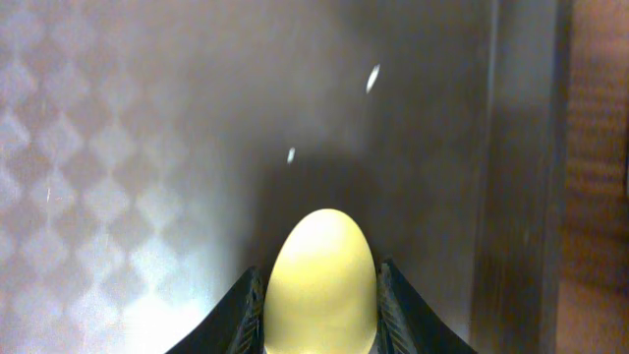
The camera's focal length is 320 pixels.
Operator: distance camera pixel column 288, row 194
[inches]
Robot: 4.0in.
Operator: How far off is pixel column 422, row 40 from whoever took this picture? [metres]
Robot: 0.102m.
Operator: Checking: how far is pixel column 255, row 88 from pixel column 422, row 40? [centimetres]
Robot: 5.6cm.
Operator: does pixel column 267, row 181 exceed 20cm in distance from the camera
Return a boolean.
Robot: False
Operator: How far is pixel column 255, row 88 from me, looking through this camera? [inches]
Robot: 4.0in.
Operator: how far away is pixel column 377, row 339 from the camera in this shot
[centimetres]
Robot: 9.0cm.
